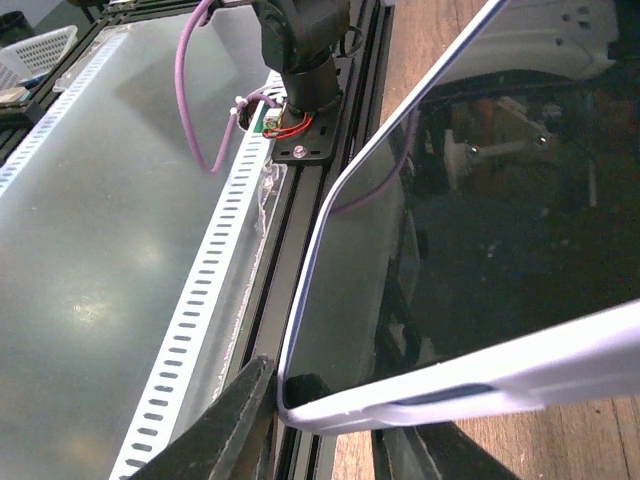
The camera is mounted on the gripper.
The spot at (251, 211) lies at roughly 0.410 m from the camera.
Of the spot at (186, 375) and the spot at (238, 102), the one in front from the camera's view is the spot at (186, 375).
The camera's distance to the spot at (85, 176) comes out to 0.508 m.
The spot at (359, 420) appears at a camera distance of 0.070 m.
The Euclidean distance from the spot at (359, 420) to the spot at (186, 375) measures 0.291 m.
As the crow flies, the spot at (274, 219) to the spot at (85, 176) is 0.291 m.
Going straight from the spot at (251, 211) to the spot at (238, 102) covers 0.184 m.
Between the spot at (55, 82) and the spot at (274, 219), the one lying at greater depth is the spot at (55, 82).
